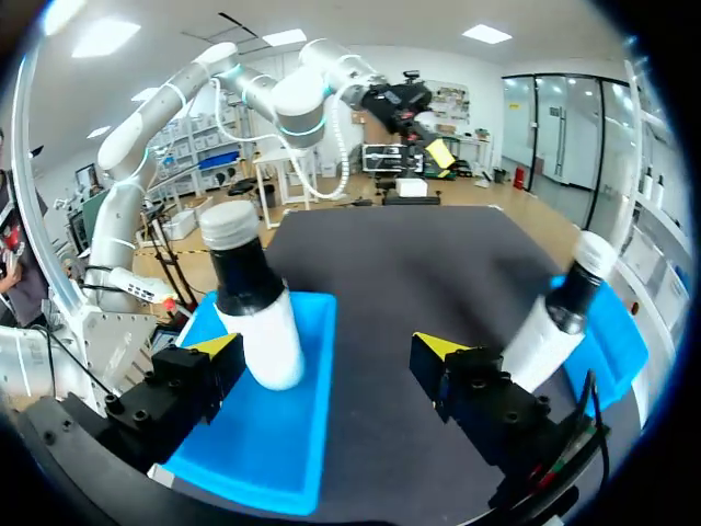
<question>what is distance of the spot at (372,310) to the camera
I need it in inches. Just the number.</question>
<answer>13.0</answer>
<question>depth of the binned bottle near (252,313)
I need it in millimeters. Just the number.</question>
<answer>153</answer>
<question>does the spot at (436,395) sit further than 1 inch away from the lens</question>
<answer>Yep.</answer>
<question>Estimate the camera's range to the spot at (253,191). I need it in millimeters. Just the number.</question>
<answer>2669</answer>
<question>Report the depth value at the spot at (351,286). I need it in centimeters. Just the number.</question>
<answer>37.9</answer>
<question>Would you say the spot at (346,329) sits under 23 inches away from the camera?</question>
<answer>Yep.</answer>
